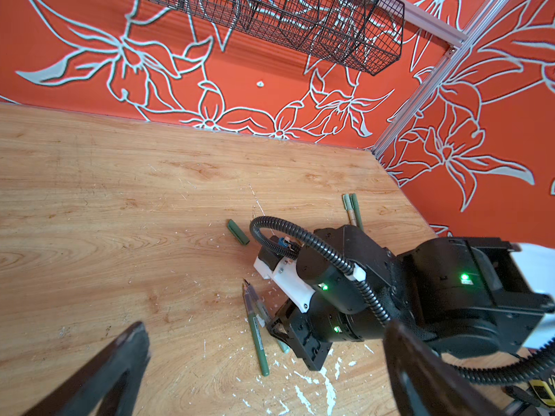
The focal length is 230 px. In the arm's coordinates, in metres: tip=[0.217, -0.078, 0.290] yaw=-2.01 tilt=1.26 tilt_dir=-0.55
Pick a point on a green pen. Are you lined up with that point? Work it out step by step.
Green pen: at (253, 322)
Spot straight below the gripper: (187, 406)
Offset right in the image ≈ 0.081 m
Offset up in the image ≈ 0.096 m
Image right, in the arm's axes = (cos(yaw), sin(yaw)) = (cos(-2.01), sin(-2.01)) = (-0.425, -0.905)
Image up, in the arm's axes = (-sin(yaw), cos(yaw)) = (0.905, -0.425)
Move = offset right × image right + offset up × image up = 0.081 × (-0.425, -0.905) + 0.096 × (0.905, -0.425) = (0.052, -0.114) m
New position = tip + move = (0.217, -0.078) + (0.052, -0.114) = (0.269, -0.192) m
Distance to move = √(0.052² + (-0.114)²) = 0.125 m
Lined up (within 0.02 m)? 0.125 ≥ 0.02, so no
